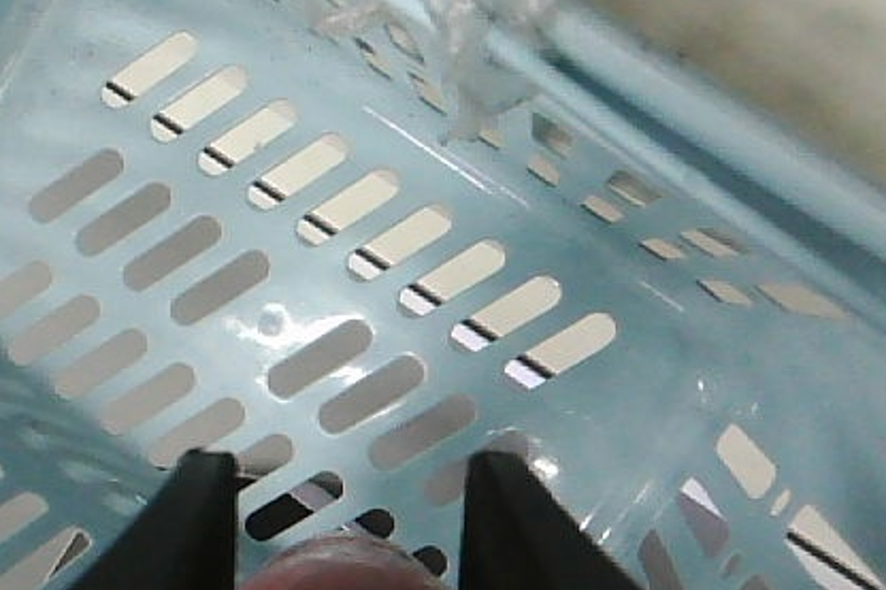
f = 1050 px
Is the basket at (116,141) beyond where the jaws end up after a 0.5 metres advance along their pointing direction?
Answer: no
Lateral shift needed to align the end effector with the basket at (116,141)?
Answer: left: 7.3 centimetres
